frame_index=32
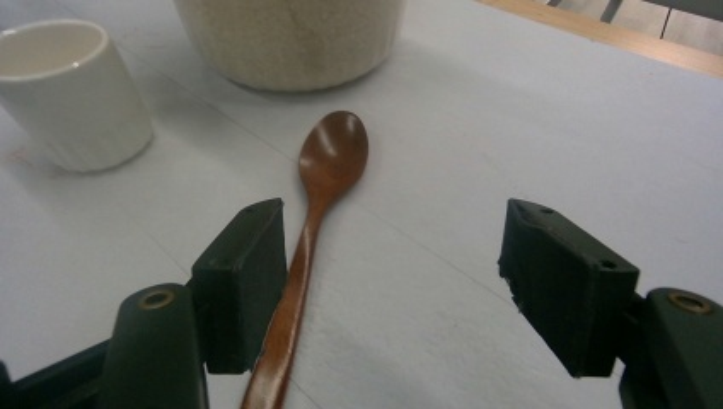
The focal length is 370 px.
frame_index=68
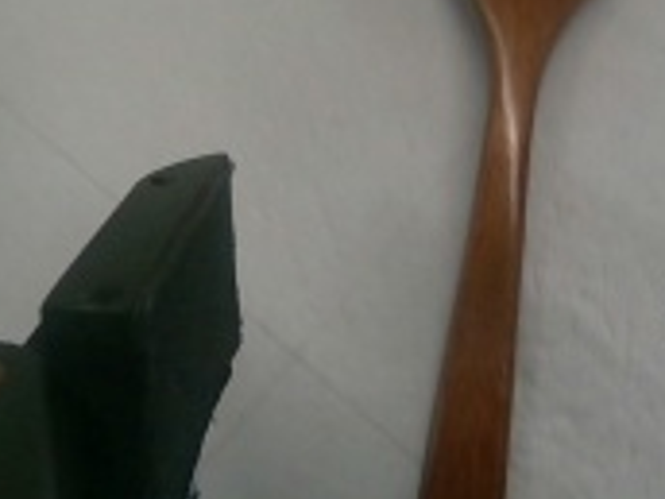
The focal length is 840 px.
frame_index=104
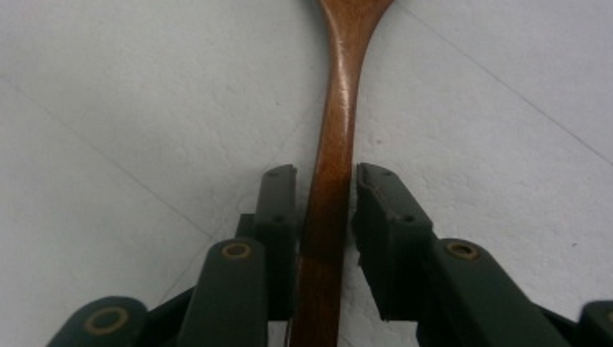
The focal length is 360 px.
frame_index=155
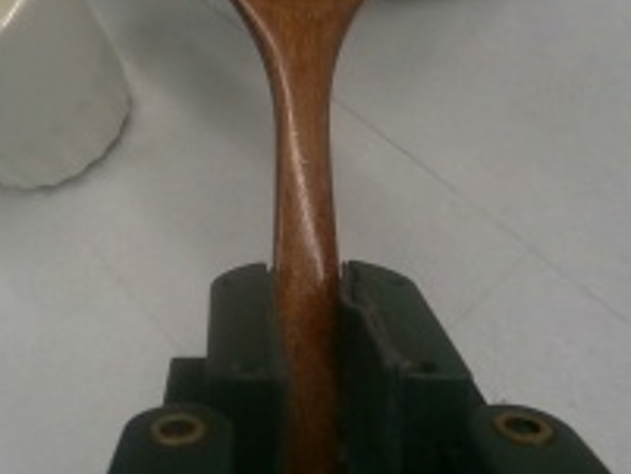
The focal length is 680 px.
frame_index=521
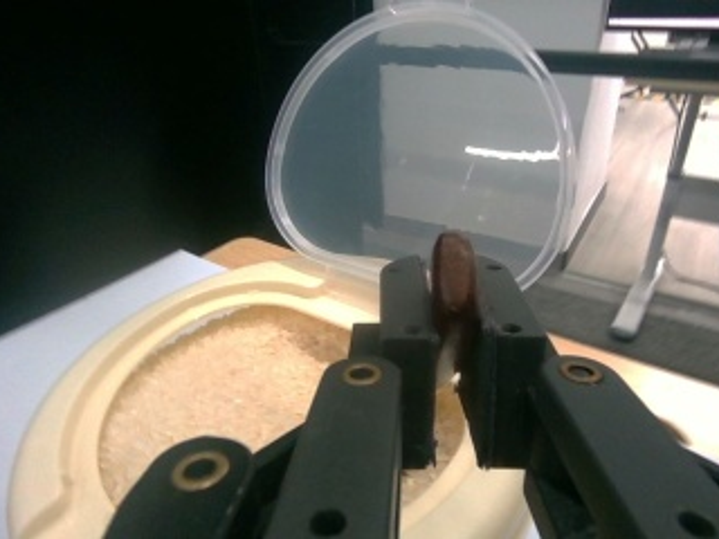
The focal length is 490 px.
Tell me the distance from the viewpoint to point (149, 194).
132 cm
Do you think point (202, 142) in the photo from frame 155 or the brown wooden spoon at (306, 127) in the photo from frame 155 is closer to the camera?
The brown wooden spoon at (306, 127) in the photo from frame 155
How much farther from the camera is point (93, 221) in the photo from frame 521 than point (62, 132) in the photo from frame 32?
102 cm
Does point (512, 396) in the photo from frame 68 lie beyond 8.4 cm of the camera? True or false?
True
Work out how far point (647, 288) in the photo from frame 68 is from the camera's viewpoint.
16 cm
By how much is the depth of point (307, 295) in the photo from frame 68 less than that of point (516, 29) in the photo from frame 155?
6 cm
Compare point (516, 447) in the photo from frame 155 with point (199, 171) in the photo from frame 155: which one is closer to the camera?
Point (516, 447) in the photo from frame 155
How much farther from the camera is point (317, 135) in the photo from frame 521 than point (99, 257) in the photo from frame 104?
15 cm
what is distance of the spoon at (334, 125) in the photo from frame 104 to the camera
9 cm
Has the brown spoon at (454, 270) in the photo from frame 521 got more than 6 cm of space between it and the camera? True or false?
True
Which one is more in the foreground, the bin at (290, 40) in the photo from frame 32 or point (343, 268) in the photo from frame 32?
Point (343, 268) in the photo from frame 32
